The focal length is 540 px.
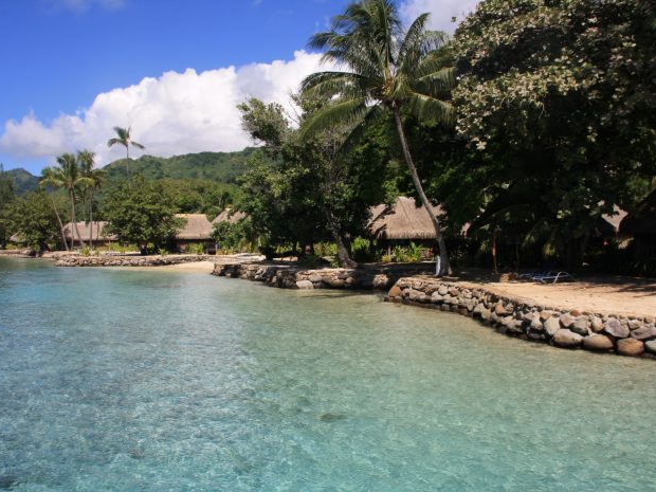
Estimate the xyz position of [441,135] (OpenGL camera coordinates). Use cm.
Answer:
(418, 404, -1994)

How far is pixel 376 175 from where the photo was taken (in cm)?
2311

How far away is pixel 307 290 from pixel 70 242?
51359 millimetres

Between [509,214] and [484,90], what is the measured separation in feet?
16.3

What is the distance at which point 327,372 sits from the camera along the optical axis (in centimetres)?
990

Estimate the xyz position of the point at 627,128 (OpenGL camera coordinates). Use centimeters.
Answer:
(796, 312, -1441)

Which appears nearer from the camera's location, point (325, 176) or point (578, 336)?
point (578, 336)

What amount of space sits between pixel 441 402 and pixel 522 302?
5.70 m

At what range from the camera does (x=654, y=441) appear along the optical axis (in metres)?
6.56

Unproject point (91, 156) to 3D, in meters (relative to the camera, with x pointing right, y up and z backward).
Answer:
(-25.01, 9.52, -57.47)

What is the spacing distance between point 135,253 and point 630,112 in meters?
46.8

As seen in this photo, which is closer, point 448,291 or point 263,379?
point 263,379

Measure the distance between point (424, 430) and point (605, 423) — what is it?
2415 millimetres

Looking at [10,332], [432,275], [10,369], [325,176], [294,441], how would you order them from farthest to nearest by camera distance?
[325,176] > [432,275] > [10,332] > [10,369] > [294,441]

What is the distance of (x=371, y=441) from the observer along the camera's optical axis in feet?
22.1

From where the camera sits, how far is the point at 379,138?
76.1 feet

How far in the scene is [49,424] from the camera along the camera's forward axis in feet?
24.4

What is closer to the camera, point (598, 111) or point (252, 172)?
point (598, 111)

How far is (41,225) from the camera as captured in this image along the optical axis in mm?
60408

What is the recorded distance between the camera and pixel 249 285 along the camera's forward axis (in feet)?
88.1

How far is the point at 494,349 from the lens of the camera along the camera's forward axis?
11.5 metres

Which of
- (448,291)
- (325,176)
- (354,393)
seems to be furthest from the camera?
(325,176)

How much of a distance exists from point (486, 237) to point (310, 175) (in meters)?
8.70
